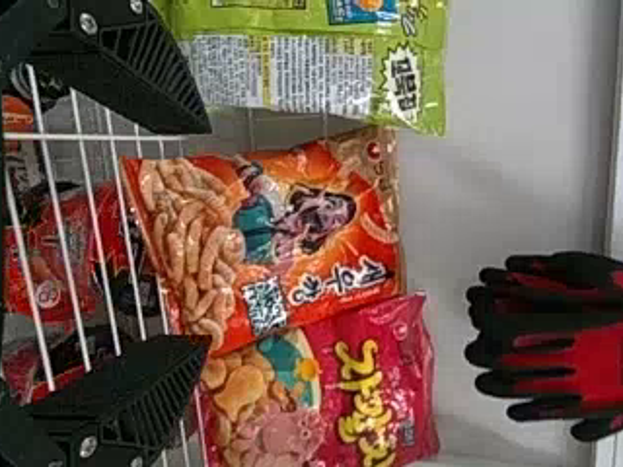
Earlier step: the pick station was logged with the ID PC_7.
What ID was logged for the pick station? The pick station's logged ID was PC_7.
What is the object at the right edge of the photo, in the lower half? Red and black gloves
Is the orange snack bag located at (281, 234) in excess of 20 centimetres from the lens? Yep
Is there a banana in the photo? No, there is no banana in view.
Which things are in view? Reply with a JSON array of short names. ["green snack bag", "orange snack bag", "pink snack bag", "red and black gloves", "white wire rack", "black gripper fingers"]
